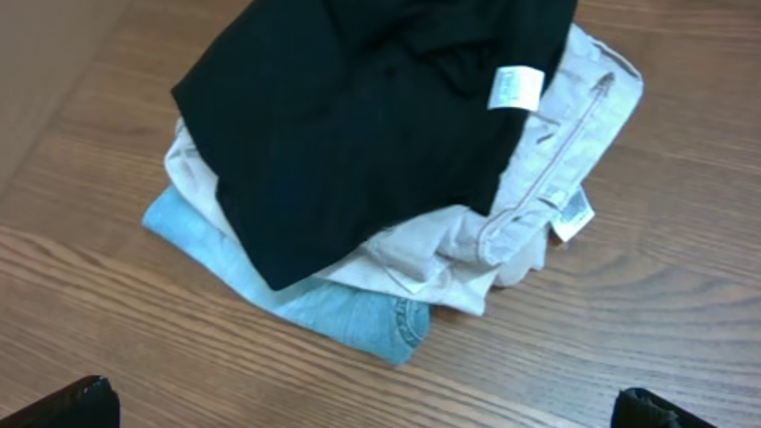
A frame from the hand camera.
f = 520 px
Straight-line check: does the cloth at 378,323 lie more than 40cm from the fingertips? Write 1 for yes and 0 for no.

0

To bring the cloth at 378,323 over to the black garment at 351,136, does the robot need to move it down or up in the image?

Up

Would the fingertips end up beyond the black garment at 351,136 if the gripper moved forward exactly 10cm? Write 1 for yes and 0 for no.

0

